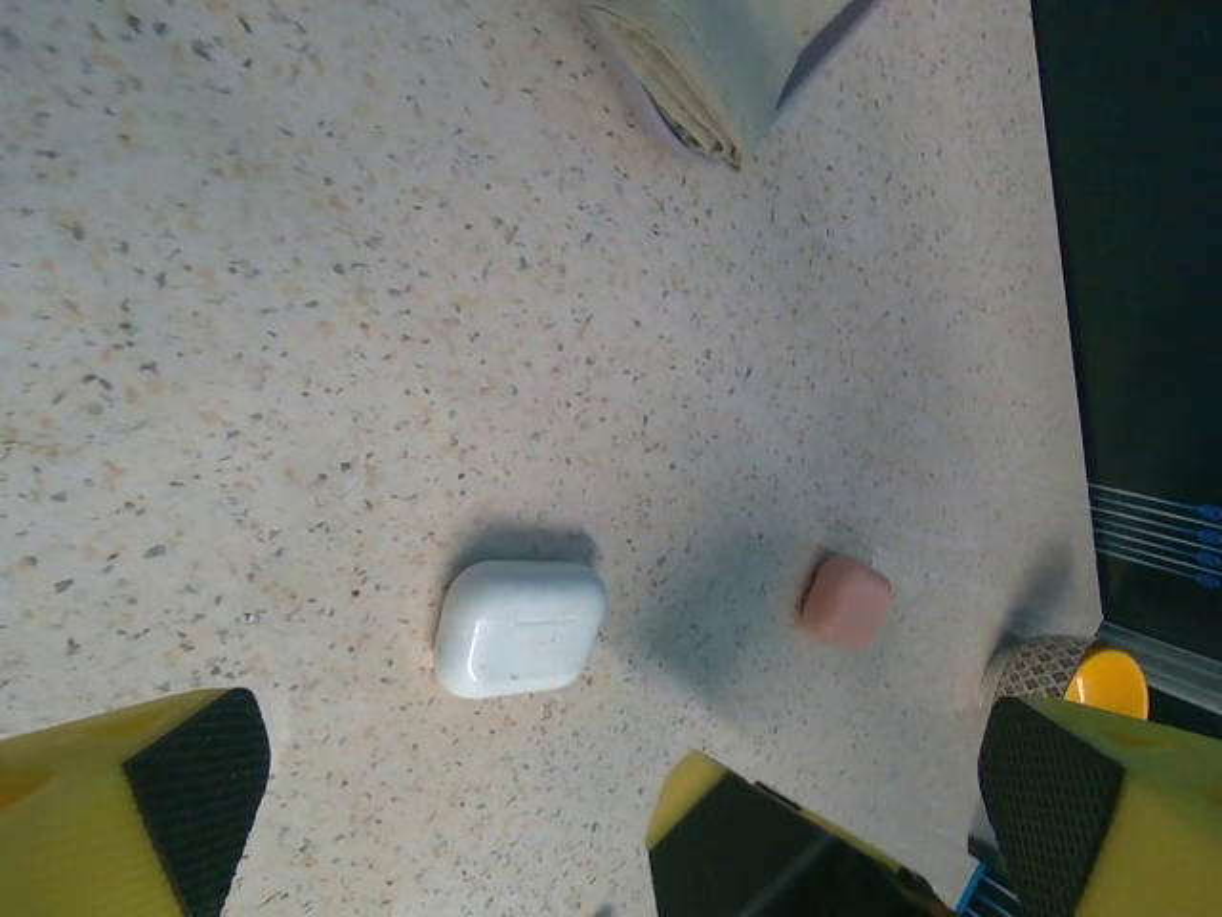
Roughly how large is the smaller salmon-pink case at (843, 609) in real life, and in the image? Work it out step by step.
Physical size ≈ 4.2 cm
Opposite edges: (831, 640), (862, 562)
Size in the image = √((862 - 831)² + (640 - 562)²) = 84 px
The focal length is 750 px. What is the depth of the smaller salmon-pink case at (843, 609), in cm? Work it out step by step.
Depth = focal length · physical size / size in the image = 750 · 4.2 / 84 = 37.5 cm
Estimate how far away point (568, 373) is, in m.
0.245
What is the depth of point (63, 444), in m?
0.160
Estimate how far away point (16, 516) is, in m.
0.158
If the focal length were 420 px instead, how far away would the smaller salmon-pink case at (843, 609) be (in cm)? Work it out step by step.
Depth = focal length · physical size / size in the image = 420 · 4.2 / 84 = 21.0 cm
